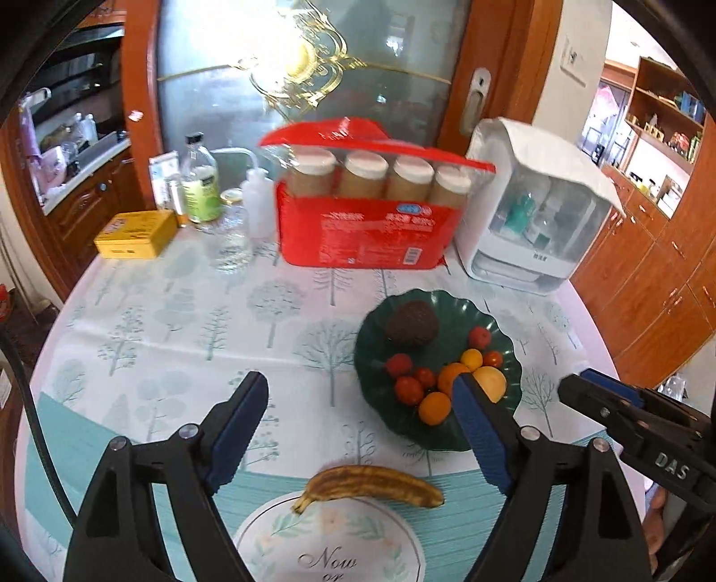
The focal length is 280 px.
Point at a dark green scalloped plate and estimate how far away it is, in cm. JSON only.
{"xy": [501, 339], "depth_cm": 37.7}
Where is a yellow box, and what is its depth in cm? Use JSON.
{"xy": [137, 234], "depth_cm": 39.3}
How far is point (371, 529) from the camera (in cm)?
21.7
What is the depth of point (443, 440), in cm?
27.7
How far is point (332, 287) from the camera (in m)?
0.432
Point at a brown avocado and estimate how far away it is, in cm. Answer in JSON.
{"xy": [412, 323], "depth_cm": 34.0}
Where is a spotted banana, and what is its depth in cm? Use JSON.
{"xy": [372, 486], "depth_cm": 22.5}
